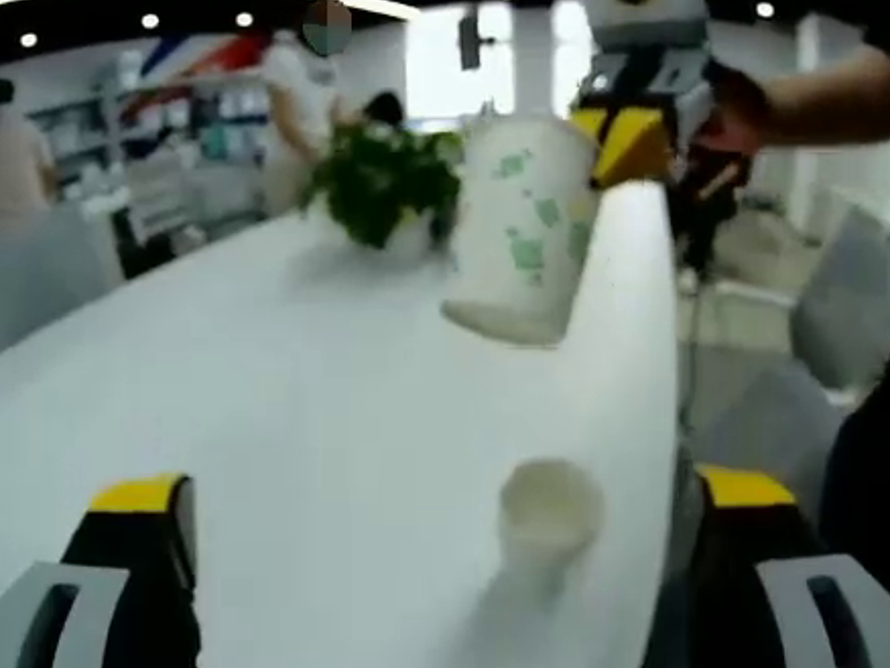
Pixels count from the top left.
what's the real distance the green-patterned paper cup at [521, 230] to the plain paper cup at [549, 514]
19.4 cm
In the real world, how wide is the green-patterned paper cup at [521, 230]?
5.3 cm
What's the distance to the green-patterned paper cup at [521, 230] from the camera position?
15.4 cm
